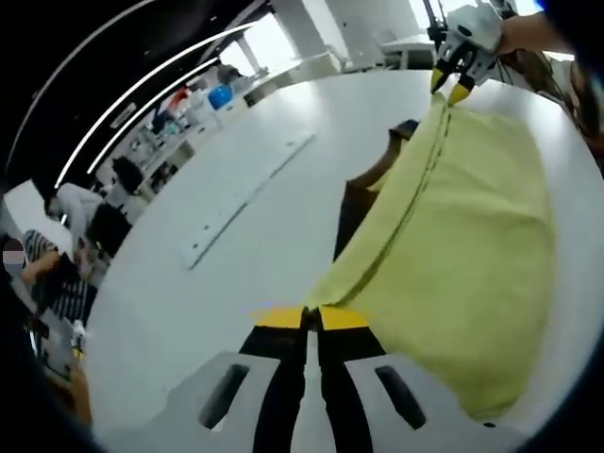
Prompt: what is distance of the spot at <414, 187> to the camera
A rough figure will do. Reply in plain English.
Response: Roughly 6 in.

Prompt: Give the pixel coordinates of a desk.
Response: <236, 236>

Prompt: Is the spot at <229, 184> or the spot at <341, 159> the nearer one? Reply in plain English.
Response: The spot at <341, 159> is closer.

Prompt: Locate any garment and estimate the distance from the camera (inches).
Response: <471, 246>, 4 in

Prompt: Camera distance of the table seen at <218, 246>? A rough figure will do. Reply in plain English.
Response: The camera is 10 in from the table seen at <218, 246>.

